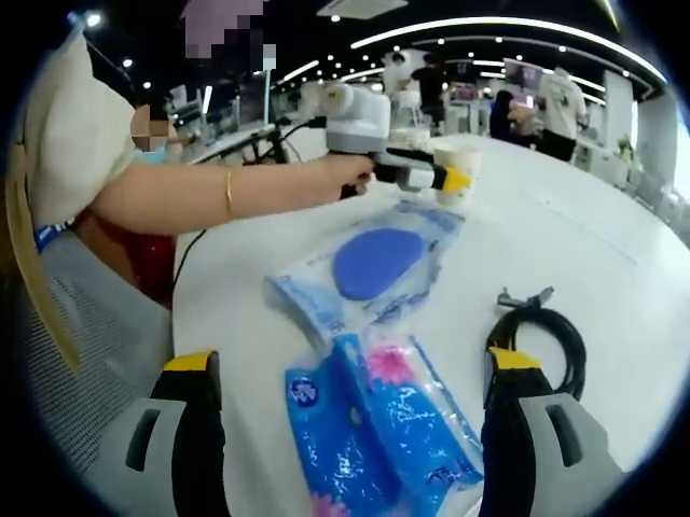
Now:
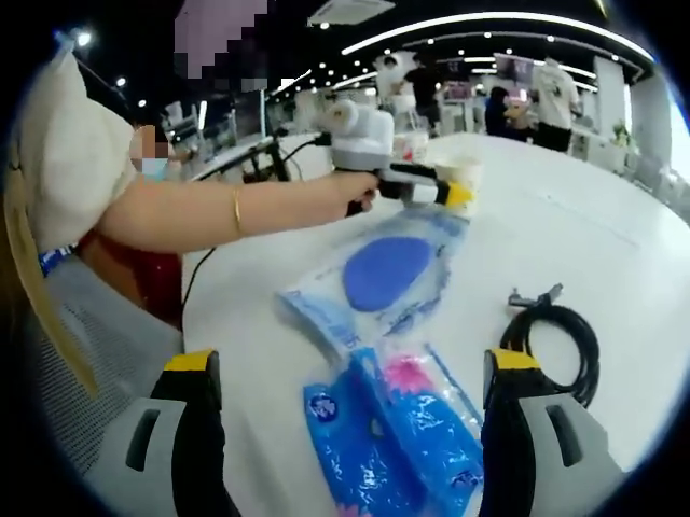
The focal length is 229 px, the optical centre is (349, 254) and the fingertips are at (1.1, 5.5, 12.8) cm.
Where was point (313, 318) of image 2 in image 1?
[301, 303]
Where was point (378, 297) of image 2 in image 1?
[367, 287]
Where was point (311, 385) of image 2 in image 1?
[293, 368]
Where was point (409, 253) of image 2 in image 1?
[400, 246]
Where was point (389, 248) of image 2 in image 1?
[382, 239]
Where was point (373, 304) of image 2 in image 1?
[362, 293]
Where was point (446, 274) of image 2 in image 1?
[437, 268]
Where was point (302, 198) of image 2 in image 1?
[295, 180]
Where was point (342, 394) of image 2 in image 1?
[323, 380]
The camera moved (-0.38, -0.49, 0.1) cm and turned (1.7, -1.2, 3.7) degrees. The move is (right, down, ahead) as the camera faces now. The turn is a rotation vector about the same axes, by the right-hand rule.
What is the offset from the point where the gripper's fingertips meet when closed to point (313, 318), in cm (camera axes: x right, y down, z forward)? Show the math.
Match in image 1: (301, 303)
Lens distortion: small
Corrected for the turn = (301, 303) rotated by (-1.7, 1.2, -3.7) degrees = (309, 313)
Shift in y = 313 - 318 = -5 px, too small to triangulate
Depth by eye ~ 18.4 cm
Right of the camera ~ -3.0 cm
Down from the camera ~ 5.4 cm
From the fingertips = (right, down, depth) - fingertips = (-3.0, 5.4, 18.4) - (1.1, 5.5, 12.8) = (-4.1, -0.1, 5.6) cm
Would closing now pinch that exact spot? no
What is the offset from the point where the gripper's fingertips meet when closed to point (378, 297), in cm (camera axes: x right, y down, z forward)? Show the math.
Match in image 1: (367, 287)
Lens distortion: small
Corrected for the turn = (367, 287) rotated by (-1.7, 1.2, -3.7) degrees = (374, 293)
Shift in x = 374 - 378 = -4 px, too small to triangulate
Depth by eye ~ 20.8 cm
Right of the camera ~ 2.7 cm
Down from the camera ~ 4.1 cm
From the fingertips = (right, down, depth) - fingertips = (2.7, 4.1, 20.8) - (1.1, 5.5, 12.8) = (1.6, -1.4, 8.0) cm
Would closing now pinch that exact spot? no
